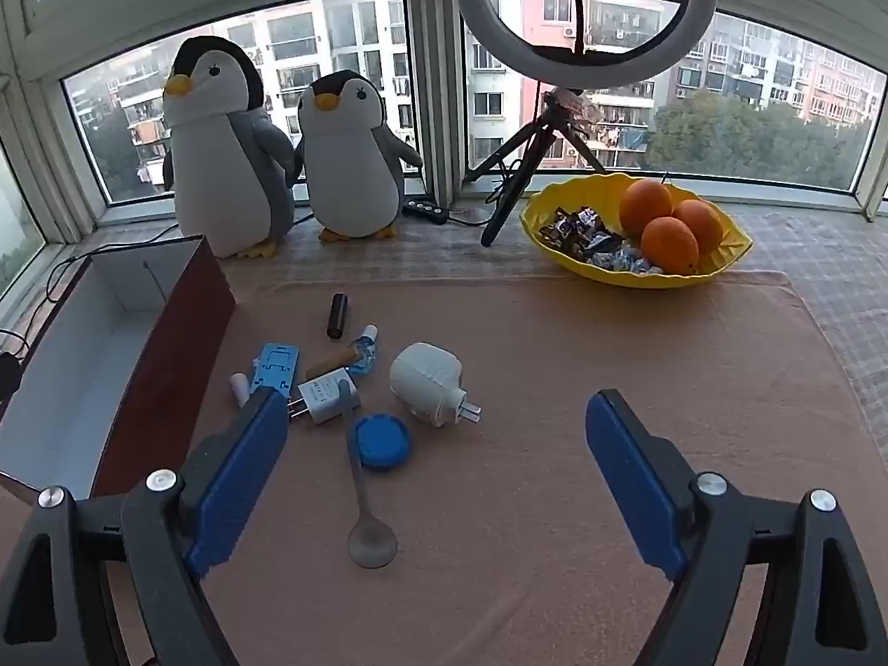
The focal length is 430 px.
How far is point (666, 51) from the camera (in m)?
0.36
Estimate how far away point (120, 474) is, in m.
0.23
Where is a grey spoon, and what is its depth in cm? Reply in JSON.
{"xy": [372, 543], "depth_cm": 27.3}
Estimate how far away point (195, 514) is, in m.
0.06
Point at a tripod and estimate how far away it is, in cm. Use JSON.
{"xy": [551, 123], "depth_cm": 47.9}
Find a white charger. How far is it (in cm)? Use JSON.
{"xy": [423, 372], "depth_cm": 33.5}
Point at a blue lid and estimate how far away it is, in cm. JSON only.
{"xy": [380, 436], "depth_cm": 33.4}
